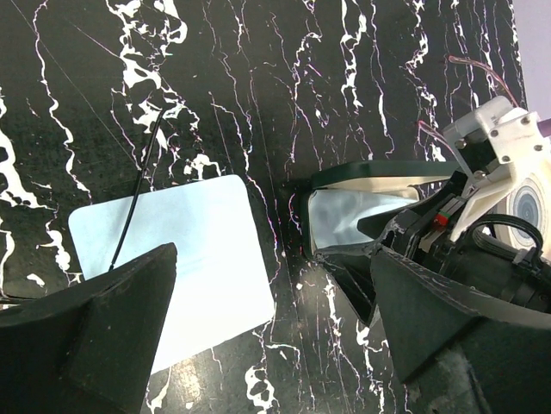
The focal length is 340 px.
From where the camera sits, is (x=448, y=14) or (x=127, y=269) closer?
(x=127, y=269)

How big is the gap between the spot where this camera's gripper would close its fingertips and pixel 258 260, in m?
0.157

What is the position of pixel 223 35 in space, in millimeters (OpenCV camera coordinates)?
(-47, -154, 295)

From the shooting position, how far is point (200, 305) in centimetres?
27.6

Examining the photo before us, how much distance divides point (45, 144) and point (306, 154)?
0.708 ft

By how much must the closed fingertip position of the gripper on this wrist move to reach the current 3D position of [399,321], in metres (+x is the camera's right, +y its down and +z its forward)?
(0.044, 0.019, -0.034)

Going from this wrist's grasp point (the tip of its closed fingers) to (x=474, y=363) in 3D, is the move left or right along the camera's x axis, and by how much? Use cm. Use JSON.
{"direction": "right", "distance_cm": 4.5}

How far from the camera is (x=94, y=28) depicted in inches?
9.65

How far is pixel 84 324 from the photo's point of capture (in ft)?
0.257

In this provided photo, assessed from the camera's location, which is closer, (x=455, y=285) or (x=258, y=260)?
(x=455, y=285)

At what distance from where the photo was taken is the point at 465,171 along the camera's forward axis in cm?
18.8

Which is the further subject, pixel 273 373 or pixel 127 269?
pixel 273 373

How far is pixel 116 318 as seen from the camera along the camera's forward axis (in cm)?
9.4

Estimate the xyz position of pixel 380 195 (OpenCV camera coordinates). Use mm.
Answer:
(110, -16, 356)

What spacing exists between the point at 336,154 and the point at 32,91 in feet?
0.860

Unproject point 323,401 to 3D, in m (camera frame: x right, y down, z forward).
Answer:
(0.046, 0.191, 0.333)

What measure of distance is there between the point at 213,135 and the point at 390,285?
21.0 cm

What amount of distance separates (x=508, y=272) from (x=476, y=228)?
0.034m

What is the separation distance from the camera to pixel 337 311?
345 mm

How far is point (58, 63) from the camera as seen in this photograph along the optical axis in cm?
23.3

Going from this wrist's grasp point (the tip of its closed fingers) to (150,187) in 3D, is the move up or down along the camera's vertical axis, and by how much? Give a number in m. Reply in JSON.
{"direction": "up", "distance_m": 0.037}

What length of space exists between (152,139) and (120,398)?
0.205m

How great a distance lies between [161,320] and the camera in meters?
0.130

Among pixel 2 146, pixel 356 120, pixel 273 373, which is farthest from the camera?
pixel 356 120

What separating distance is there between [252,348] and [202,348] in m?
0.046

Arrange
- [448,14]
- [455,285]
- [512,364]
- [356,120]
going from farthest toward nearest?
[448,14] > [356,120] > [455,285] > [512,364]

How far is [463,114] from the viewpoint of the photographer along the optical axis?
467 mm
